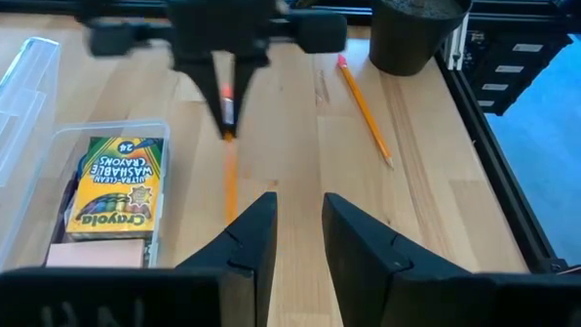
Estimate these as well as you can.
Operator: How far am I from the yellow-green crayon box at 121,176, measured at the fingertips? Give it in mm.
Robot: around 233 mm
Operator: you're the gripper. is the dark plant pot at 419,24 less than 160 mm from your fingertips? Return a boolean.
Robot: false
Operator: how do i move the hand so it points straight at the box lid at 6,123, left/right and up/down
Give it in mm.
Robot: left 174 mm, up 8 mm
Operator: After going 70 mm forward, am I still short of the box lid at 6,123? Return a boolean.
Robot: true
